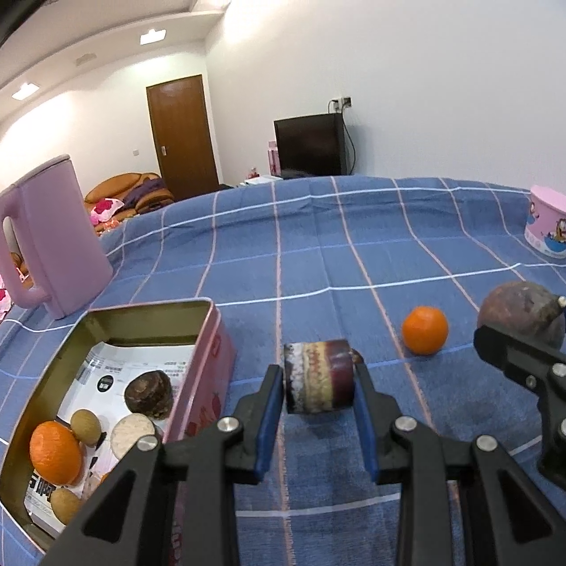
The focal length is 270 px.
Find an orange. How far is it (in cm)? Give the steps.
Pixel: (424, 332)
Endpoints: (425, 306), (425, 355)
Apparent size = 355 − 306 = 49 px
Actual size ≈ 3.4 cm
Depth = focal length × actual size / apparent size = 270 × 3.4 / 49 = 18.7 cm
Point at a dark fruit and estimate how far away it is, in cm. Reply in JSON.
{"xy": [518, 306], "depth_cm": 9.7}
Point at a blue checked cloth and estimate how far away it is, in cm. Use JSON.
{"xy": [311, 259], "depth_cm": 30.4}
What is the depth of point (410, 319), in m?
0.180
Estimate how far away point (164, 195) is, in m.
2.623
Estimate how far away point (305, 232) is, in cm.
34.5
